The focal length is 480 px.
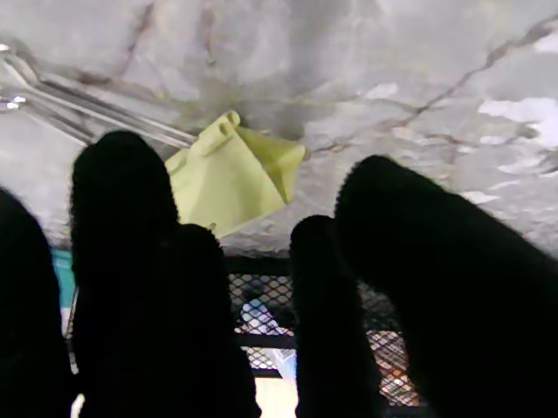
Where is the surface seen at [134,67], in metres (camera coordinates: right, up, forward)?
(-0.033, 0.032, 0.106)

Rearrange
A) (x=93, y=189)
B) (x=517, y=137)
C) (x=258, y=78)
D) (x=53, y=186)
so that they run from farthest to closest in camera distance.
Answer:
(x=53, y=186) → (x=517, y=137) → (x=258, y=78) → (x=93, y=189)

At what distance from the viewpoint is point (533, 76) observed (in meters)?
0.111

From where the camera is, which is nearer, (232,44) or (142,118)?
(232,44)

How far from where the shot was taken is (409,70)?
0.109 metres

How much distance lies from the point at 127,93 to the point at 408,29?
0.212 feet

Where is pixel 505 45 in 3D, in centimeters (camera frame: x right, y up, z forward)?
(4.6, 3.4, 10.3)

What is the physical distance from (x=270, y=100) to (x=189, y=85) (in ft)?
0.065

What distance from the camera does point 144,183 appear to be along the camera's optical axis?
8.4cm

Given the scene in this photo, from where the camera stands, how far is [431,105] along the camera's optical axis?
120 mm

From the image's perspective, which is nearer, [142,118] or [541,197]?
[142,118]

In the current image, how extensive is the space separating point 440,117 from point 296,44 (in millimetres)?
45

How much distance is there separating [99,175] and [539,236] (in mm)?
176

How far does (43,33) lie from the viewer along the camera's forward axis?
3.82 inches

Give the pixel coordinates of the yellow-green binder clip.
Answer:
(232, 175)

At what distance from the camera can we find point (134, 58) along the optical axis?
0.104 m

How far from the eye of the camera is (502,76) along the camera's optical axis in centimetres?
11.1

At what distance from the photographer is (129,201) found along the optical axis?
0.272 feet
